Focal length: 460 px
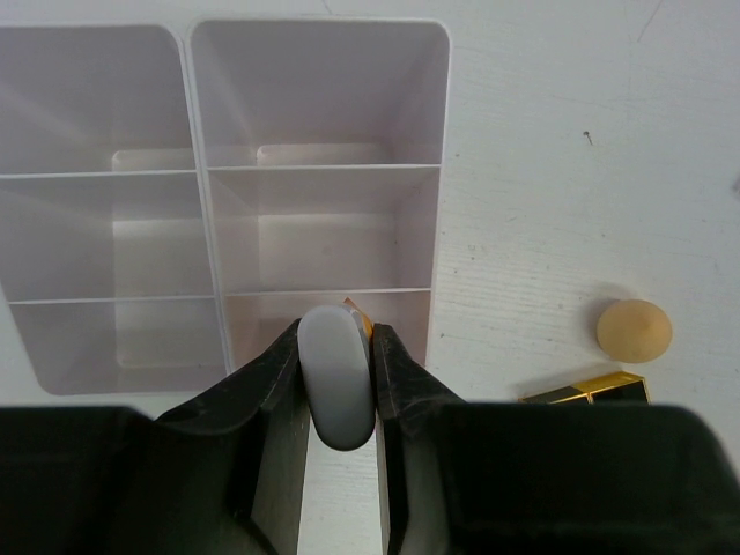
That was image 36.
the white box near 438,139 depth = 18.3 centimetres
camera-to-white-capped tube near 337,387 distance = 11.1 centimetres
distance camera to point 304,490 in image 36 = 29.2 centimetres
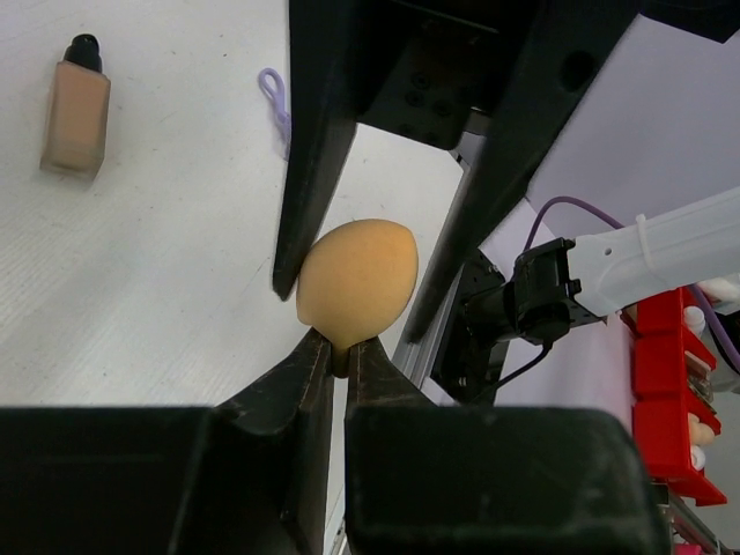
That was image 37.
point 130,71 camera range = 35.3 centimetres
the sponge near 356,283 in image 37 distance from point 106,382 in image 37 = 23.4 centimetres
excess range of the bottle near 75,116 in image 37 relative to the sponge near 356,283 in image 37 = 16.9 centimetres
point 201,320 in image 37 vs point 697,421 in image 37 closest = Point 201,320 in image 37
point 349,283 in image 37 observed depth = 11.6 centimetres
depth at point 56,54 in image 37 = 31.9 centimetres
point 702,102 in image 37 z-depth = 52.4 centimetres
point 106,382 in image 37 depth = 27.9 centimetres
